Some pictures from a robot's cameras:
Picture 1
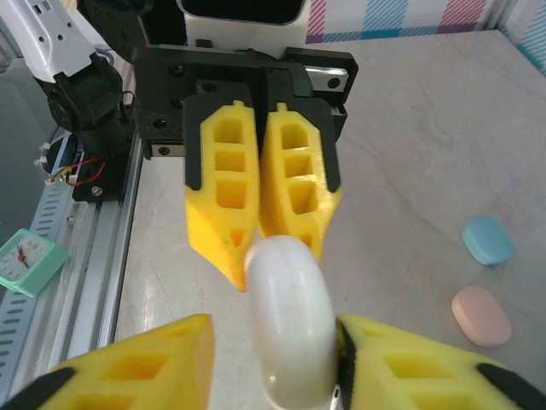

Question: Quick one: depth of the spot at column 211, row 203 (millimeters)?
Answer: 110 mm

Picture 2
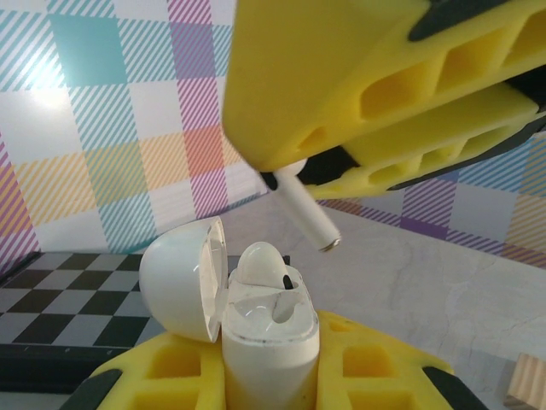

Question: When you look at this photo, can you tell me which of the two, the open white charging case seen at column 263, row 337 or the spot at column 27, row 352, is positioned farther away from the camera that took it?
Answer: the spot at column 27, row 352

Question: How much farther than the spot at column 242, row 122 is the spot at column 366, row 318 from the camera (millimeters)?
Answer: 323 mm

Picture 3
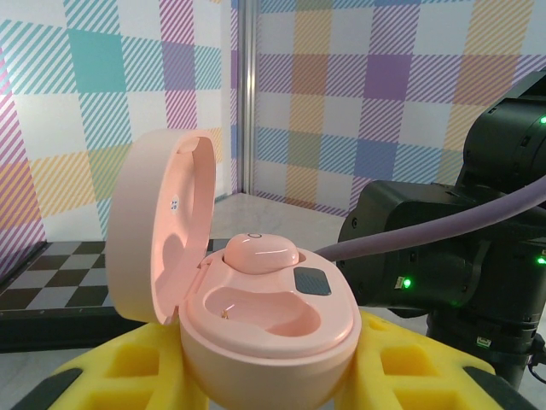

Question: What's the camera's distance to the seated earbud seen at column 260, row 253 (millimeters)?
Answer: 88 mm

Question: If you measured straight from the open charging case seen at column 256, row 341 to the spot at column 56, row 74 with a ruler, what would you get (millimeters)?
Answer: 554 mm

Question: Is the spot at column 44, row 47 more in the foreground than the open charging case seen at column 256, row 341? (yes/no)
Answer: no

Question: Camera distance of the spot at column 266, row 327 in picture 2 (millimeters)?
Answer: 63 mm

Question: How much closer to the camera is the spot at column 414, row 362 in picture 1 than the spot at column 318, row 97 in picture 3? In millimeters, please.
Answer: 710 mm

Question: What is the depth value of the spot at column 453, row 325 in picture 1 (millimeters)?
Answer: 354 mm

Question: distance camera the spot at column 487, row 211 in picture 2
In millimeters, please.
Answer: 561 mm

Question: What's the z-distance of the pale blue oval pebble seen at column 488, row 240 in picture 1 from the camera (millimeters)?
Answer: 384 mm

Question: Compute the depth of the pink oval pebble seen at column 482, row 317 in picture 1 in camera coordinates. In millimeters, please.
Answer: 335 mm

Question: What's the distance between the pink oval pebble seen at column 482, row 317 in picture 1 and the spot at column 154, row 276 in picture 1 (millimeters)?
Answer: 357 mm

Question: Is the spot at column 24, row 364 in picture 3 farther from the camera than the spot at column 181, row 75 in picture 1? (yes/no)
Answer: yes

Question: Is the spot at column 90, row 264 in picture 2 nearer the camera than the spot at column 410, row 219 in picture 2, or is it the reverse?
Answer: the spot at column 90, row 264 in picture 2

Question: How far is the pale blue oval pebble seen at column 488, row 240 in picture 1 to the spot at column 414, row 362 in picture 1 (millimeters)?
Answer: 385 mm

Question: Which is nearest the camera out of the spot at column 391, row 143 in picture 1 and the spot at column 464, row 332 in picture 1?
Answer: the spot at column 464, row 332 in picture 1

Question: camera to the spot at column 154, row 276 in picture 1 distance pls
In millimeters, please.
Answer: 395 mm

